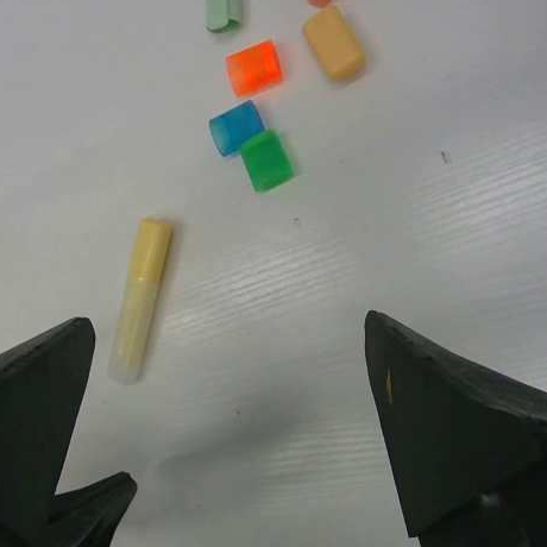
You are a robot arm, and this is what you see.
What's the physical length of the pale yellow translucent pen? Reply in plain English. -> Looks like 11.9 centimeters.
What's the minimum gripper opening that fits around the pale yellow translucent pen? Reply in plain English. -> Around 2.3 centimeters, I'd say.
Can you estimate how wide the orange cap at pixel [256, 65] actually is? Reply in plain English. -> 3.2 centimeters
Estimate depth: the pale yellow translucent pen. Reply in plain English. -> Roughly 31.5 centimeters.
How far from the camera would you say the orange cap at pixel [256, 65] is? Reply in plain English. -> Close to 29.3 centimeters.
